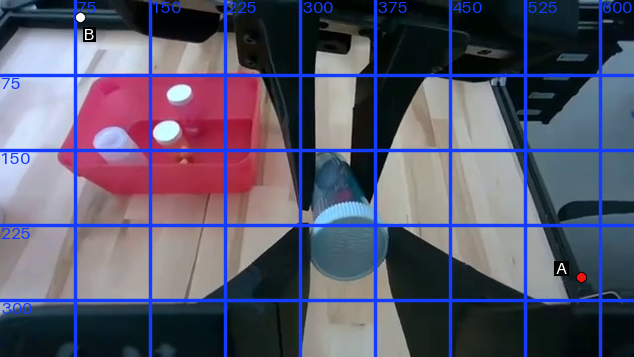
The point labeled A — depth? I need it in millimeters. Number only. 306
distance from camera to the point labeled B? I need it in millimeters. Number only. 476
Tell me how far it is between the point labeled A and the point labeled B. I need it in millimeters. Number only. 718
